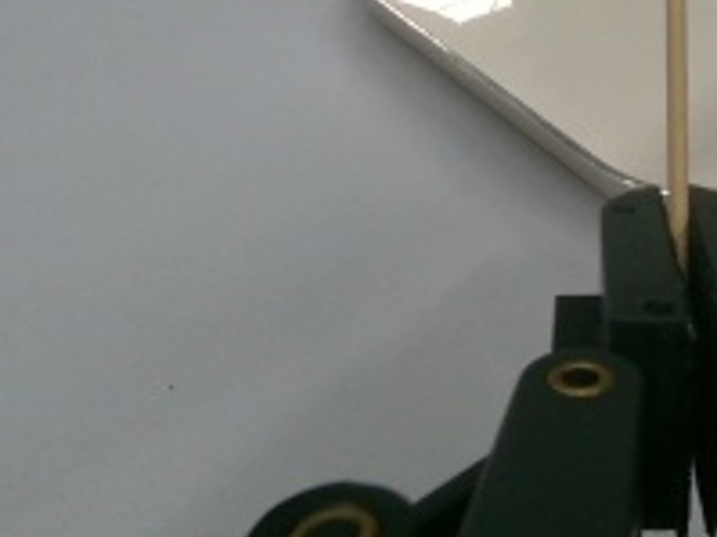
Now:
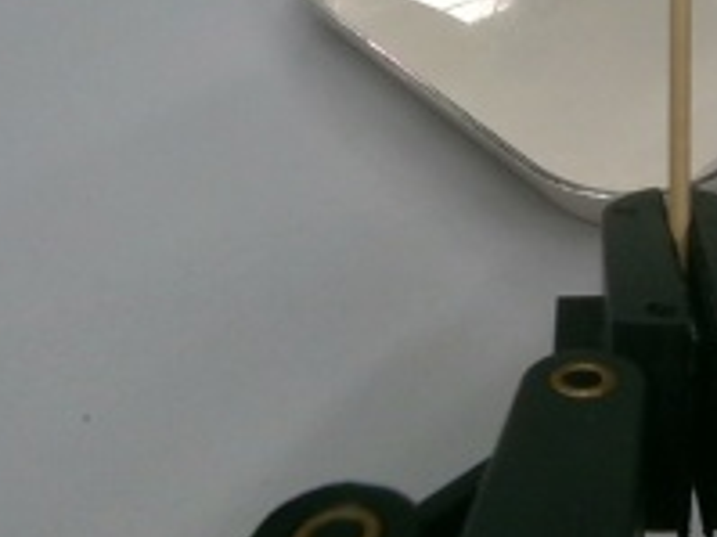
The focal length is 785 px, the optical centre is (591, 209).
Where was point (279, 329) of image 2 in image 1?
[349, 305]
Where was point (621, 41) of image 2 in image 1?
[666, 47]
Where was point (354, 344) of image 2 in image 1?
[423, 321]
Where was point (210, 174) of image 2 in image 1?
[276, 156]
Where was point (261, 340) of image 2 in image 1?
[332, 314]
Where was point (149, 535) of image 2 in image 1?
[234, 492]
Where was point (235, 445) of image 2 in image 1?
[313, 411]
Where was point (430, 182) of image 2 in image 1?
[488, 172]
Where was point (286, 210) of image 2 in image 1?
[351, 193]
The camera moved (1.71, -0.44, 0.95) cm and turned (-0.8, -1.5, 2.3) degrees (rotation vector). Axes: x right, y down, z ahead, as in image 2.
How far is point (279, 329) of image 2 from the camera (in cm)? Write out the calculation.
In image 1: (349, 305)
Lens distortion: small
Without the rotation = (349, 305) rotated by (0.8, 1.5, -2.3) degrees = (375, 302)
Disparity in x = 375 - 279 = 96 px
Pixels from centre = 375 - 591 = -216 px
Depth = (focal length * move right - pixels from centre * move ahead) / disparity = (785 * 1.71 - (-216) * 0.95) / 96 = (1342.35 - (-205.2)) / 96 = 1547.55 / 96 = 16.1 cm
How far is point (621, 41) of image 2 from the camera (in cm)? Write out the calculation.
In image 1: (666, 47)
Lens distortion: small
Without the rotation = (666, 47) rotated by (0.8, 1.5, -2.3) degrees = (680, 32)
Disparity in x = 680 - 621 = 59 px
Pixels from centre = 680 - 591 = 89 px
Depth = (focal length * move right - pixels from centre * move ahead) / disparity = (785 * 1.71 - 89 * 0.95) / 59 = (1342.35 - 84.55) / 59 = 1257.8 / 59 = 21.3 cm
